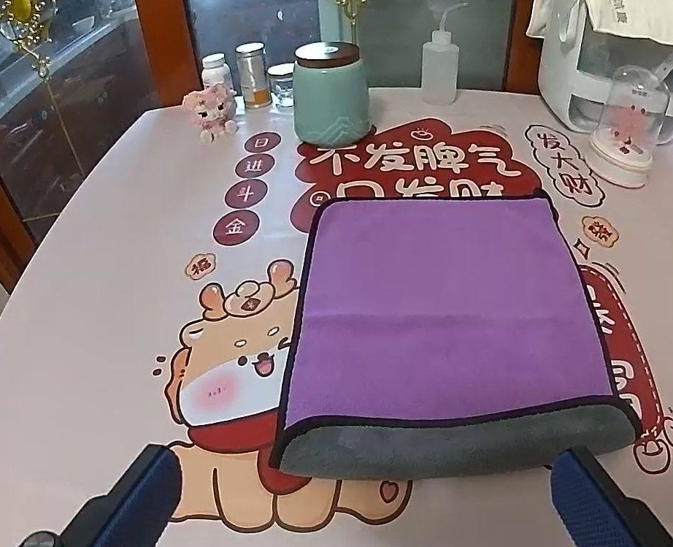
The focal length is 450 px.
Give me the range from the camera to pixel (x=135, y=542). Answer: 7.9 centimetres
Estimate how far from the lens pixel (x=441, y=84) is. Answer: 70.9 centimetres
Tell me the distance from the viewpoint to pixel (x=341, y=223). Answer: 50.4 centimetres
